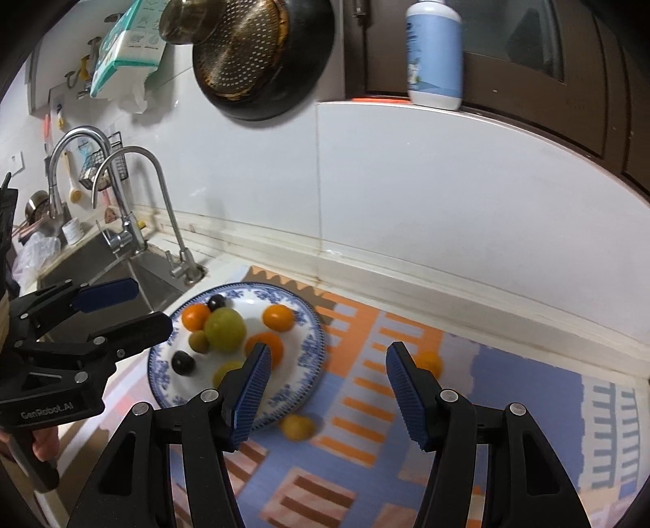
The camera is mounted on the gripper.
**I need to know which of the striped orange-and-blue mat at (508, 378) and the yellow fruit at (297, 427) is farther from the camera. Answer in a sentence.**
Between the striped orange-and-blue mat at (508, 378) and the yellow fruit at (297, 427), the more distant from the lens is the striped orange-and-blue mat.

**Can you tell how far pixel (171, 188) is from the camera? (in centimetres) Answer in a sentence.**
Seen from the camera, pixel (171, 188) lies at a depth of 45 centimetres.

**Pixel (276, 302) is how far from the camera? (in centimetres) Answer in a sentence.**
The camera is separated from pixel (276, 302) by 32 centimetres.

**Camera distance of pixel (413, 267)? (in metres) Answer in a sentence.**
The z-distance from the camera to pixel (413, 267) is 0.30 metres.

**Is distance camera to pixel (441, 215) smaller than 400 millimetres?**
yes

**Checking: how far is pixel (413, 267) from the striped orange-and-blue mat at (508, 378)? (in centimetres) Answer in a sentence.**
distance from pixel (413, 267) to the striped orange-and-blue mat at (508, 378) is roughly 18 centimetres

